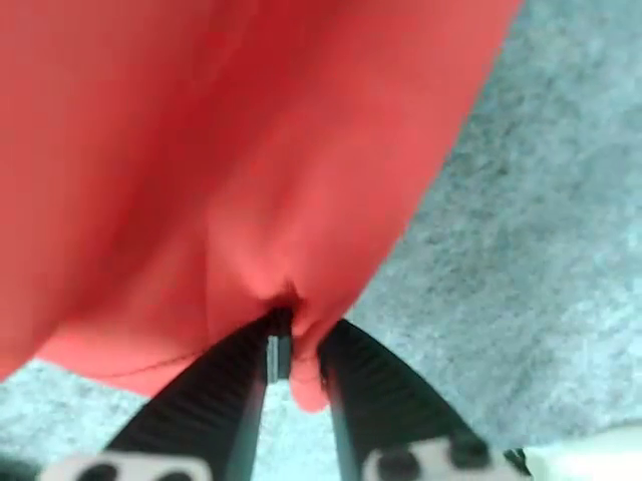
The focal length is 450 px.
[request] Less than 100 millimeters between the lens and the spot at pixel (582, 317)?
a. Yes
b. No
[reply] b.
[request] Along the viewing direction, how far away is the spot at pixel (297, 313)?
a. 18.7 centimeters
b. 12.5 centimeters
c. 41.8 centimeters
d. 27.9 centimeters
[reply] b.
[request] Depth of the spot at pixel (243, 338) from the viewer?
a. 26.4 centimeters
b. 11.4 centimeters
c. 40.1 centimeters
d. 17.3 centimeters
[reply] b.
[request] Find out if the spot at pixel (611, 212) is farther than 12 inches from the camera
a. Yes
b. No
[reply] b.
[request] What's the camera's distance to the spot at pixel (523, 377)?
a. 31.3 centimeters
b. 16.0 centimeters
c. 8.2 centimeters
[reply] b.
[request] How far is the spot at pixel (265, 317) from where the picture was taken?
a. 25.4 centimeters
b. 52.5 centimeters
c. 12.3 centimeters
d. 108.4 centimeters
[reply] c.
